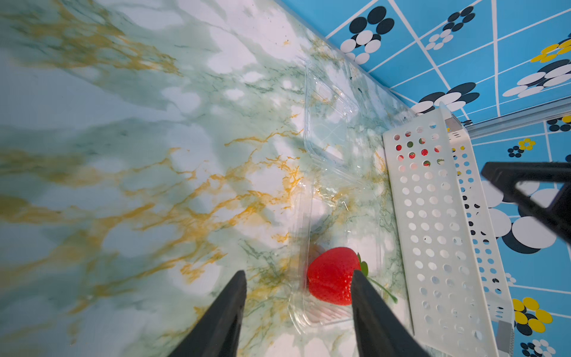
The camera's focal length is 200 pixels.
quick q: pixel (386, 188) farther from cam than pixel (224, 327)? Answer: Yes.
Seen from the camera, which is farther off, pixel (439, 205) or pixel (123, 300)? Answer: pixel (439, 205)
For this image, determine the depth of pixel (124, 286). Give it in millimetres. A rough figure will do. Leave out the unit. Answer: 93
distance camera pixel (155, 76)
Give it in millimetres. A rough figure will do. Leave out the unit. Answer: 117
